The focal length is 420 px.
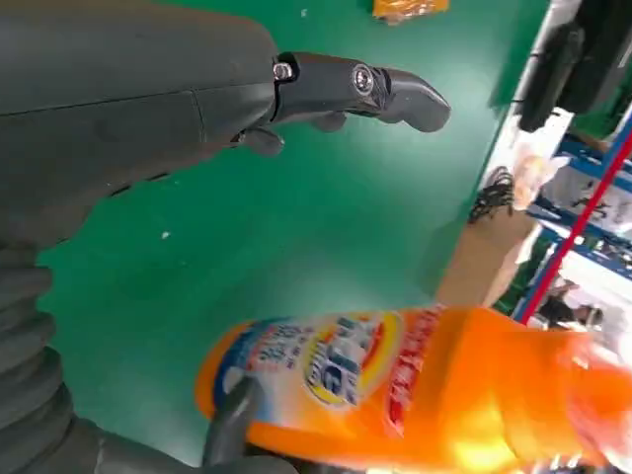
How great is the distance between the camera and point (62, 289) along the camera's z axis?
0.904 feet

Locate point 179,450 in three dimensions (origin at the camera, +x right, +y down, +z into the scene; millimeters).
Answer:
(-150, 235, 470)

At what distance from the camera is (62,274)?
270 millimetres

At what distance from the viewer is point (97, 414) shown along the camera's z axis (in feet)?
1.149

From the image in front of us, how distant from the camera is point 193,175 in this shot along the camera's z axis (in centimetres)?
30.5

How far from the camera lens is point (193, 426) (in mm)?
468

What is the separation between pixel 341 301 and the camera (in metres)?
0.589

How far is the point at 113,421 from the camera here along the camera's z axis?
37.0 centimetres

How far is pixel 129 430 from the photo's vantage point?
0.392 metres

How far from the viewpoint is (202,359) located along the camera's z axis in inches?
16.46
